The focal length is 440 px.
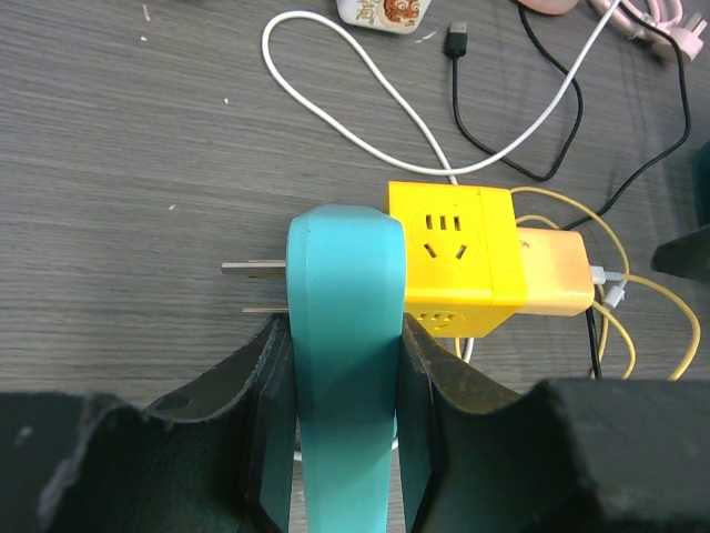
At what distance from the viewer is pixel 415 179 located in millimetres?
282

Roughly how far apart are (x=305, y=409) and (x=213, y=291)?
0.11m

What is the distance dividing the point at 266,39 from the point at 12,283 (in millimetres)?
193

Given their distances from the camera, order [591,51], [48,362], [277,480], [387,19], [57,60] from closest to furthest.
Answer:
[277,480]
[48,362]
[57,60]
[387,19]
[591,51]

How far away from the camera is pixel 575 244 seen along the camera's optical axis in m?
0.22

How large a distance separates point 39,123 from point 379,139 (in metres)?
0.18

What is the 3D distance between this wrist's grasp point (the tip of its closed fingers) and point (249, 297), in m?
0.10

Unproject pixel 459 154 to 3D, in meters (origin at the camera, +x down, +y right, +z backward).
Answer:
(-0.079, 0.072, -0.300)

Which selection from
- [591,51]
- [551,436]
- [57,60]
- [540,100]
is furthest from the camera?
[591,51]

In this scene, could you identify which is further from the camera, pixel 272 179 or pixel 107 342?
pixel 272 179

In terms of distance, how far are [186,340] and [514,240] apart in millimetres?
161

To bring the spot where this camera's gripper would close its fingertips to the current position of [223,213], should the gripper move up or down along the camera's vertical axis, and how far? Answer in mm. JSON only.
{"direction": "up", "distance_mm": 48}

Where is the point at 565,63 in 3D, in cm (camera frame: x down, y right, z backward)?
(-17.3, 17.6, -36.4)

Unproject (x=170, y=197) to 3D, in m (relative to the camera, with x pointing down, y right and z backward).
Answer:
(-0.038, -0.097, -0.227)

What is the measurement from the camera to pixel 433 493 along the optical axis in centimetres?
7.6

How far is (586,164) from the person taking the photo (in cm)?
34.2

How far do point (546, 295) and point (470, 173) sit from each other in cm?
12.4

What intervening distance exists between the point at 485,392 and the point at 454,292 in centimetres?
10.1

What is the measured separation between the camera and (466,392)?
3.17 inches

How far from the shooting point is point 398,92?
0.29 meters

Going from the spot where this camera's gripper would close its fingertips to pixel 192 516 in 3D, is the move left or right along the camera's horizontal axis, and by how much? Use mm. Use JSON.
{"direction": "left", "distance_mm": 18}

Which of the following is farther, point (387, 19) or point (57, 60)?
point (387, 19)

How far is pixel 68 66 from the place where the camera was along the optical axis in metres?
0.23

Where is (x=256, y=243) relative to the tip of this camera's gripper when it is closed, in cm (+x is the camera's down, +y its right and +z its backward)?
(-3.2, -5.0, -8.7)

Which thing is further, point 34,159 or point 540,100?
point 540,100

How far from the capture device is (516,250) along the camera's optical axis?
18.9 cm

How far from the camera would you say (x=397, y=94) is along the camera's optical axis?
291mm
